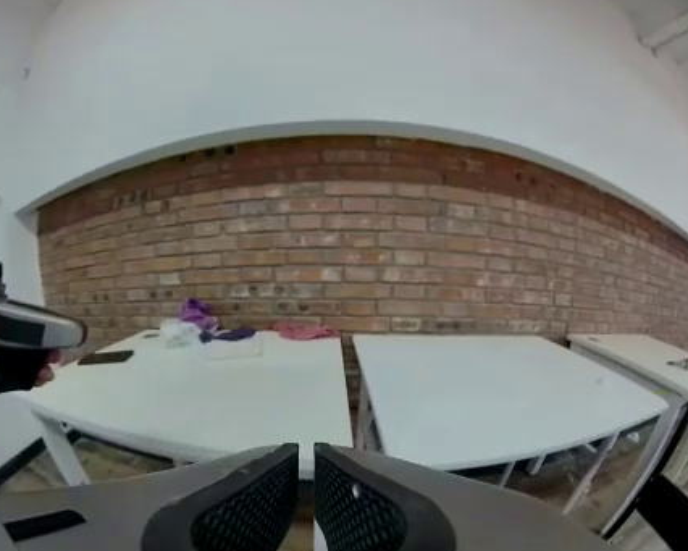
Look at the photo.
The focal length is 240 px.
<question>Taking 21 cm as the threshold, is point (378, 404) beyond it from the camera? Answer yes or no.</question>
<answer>yes</answer>
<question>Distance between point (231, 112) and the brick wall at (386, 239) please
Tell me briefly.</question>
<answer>roughly 63.9 cm</answer>
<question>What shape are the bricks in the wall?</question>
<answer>Rectangular blocks</answer>
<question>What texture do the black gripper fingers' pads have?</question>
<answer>The black pads have a fine mesh-like, textured pattern.</answer>
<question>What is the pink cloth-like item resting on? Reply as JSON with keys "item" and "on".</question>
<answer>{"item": "pink cloth-like item", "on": "white table"}</answer>
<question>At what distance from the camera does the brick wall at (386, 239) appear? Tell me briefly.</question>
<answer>It's 84.6 cm away.</answer>
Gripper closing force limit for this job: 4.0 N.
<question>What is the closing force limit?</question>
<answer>The closing force limit is 4.0 N.</answer>
